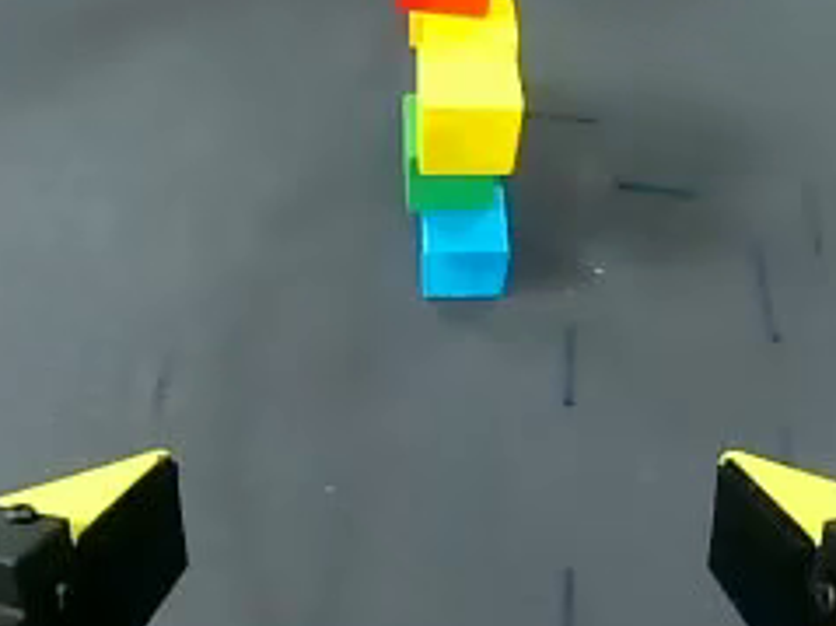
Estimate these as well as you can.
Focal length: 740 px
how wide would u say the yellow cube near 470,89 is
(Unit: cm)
The yellow cube near 470,89: about 3.0 cm.

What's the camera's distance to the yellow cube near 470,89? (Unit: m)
0.216 m or so.

